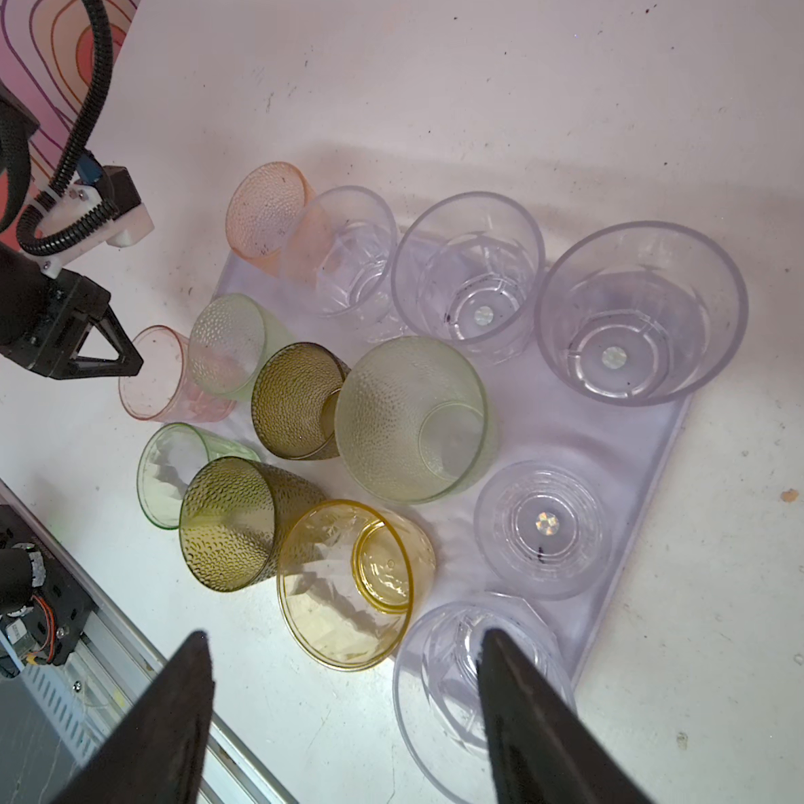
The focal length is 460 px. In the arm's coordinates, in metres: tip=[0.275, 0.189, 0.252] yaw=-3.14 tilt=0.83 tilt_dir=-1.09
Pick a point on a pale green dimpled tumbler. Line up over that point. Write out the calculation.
Pale green dimpled tumbler: pixel (227, 341)
Going straight down, the gripper lands at: (490, 560)
Gap right in the picture ~ -0.164 m
Gap up in the picture ~ 0.143 m
Picture right, in the arm's axes = (cos(yaw), sin(yaw)) = (cos(-3.14), sin(-3.14)) = (-1.000, -0.002)
Picture up, in the arm's axes = (-sin(yaw), cos(yaw)) = (0.002, -1.000)
Move = gap right * picture right + gap up * picture up = -0.164 * (-1.000, -0.002) + 0.143 * (0.002, -1.000) = (0.164, -0.143) m
Goal = tip + move = (0.275, 0.189) + (0.164, -0.143) = (0.439, 0.046) m
Length of the move = sqrt(0.164**2 + (-0.143)**2) = 0.218 m
Already lined up (within 0.02 m)? 0.218 >= 0.02, so no
